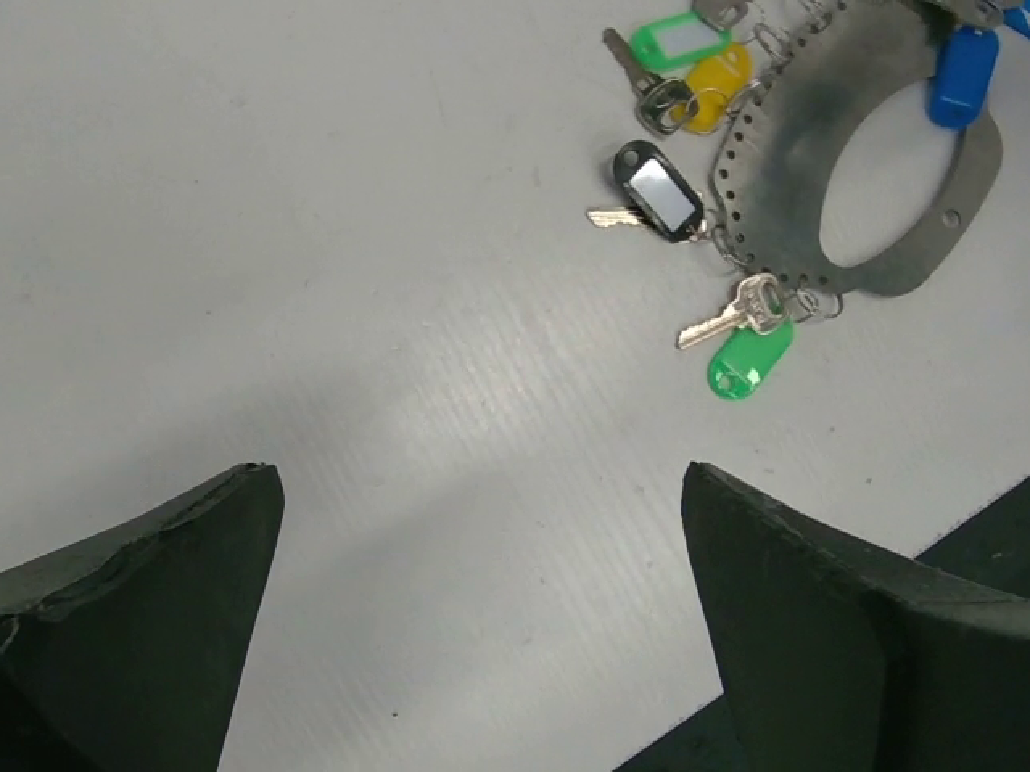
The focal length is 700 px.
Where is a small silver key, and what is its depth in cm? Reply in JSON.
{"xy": [757, 312], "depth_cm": 30.7}
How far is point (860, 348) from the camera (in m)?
0.317
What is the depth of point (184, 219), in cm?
26.9
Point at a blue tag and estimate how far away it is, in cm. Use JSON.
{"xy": [969, 52], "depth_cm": 31.5}
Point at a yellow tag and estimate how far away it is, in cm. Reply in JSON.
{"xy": [718, 76], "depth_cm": 30.9}
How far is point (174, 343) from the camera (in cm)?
26.5
